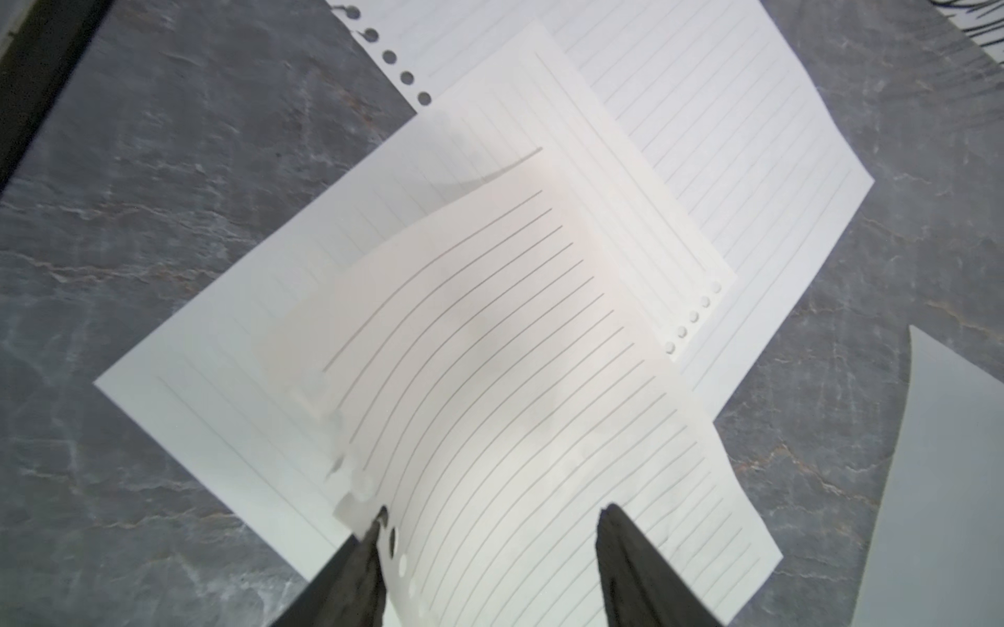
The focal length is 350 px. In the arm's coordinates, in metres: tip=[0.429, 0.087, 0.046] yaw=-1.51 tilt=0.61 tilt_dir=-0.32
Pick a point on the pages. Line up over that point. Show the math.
Pages: pixel (516, 407)
Going straight down, the gripper lands at: (472, 468)
Error right in the picture ≈ 0.017 m
Error up in the picture ≈ 0.021 m
Picture right, in the arm's axes = (cos(yaw), sin(yaw)) = (cos(-1.51), sin(-1.51)) = (0.061, -0.998)
Picture up, in the arm's axes = (-sin(yaw), cos(yaw)) = (0.998, 0.061)
Move = error right × picture right + error up × picture up = 0.017 × (0.061, -0.998) + 0.021 × (0.998, 0.061) = (0.022, -0.016) m
Goal = tip + move = (0.429, 0.087) + (0.022, -0.016) = (0.451, 0.071) m
Length of the move = √(0.022² + (-0.016)²) = 0.027 m
Lined up before moving (within 0.02 m)? 0.027 ≥ 0.02, so no
